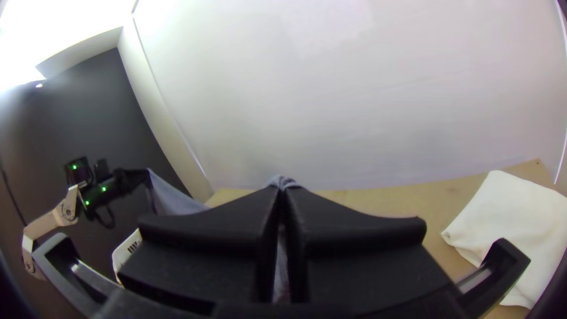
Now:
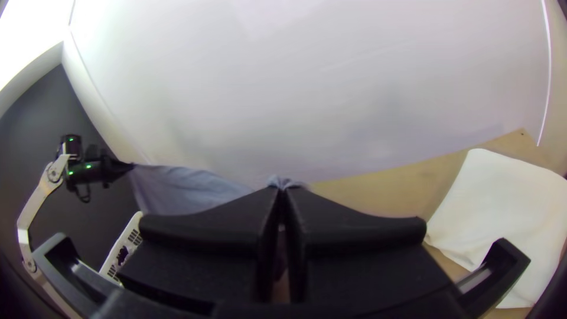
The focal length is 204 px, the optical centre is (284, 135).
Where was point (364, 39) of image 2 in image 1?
[412, 71]
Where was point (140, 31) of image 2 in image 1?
[212, 33]
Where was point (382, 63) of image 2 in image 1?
[424, 92]
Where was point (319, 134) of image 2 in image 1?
[366, 149]
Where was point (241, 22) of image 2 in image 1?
[312, 43]
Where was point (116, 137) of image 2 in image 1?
[163, 127]
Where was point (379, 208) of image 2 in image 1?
[410, 214]
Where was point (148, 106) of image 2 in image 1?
[207, 103]
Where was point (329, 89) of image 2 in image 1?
[380, 110]
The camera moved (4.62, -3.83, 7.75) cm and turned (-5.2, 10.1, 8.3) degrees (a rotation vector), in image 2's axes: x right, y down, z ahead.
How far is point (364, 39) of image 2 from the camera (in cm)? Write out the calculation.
Same point in image 1: (412, 71)
Lens distortion: too large to triangulate
Depth by eye ≈ 35.9 cm
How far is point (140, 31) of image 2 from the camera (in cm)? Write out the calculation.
Same point in image 1: (212, 33)
Lens distortion: too large to triangulate
Depth by eye ≈ 48.3 cm
